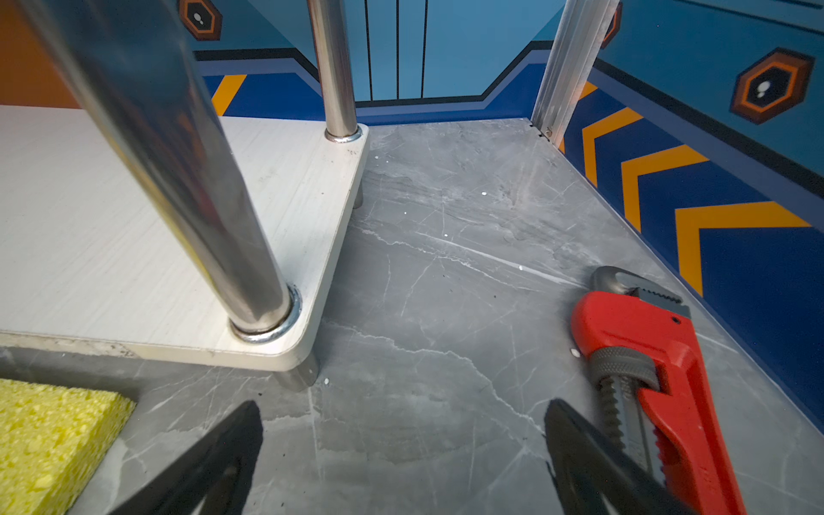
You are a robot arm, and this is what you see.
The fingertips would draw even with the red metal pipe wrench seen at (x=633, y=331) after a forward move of 3 inches.
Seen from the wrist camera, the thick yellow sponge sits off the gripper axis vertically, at 2 inches down.
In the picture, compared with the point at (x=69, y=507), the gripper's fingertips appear higher.
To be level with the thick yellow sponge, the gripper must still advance 1 inch.
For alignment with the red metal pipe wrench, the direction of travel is right.
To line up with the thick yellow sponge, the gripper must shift left.
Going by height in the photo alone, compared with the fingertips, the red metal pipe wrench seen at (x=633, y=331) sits higher.
